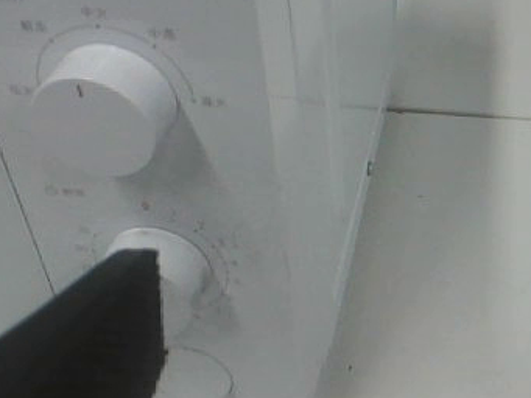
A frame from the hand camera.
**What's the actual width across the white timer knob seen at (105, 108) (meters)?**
0.035 metres

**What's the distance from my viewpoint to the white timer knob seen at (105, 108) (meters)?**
0.219 metres

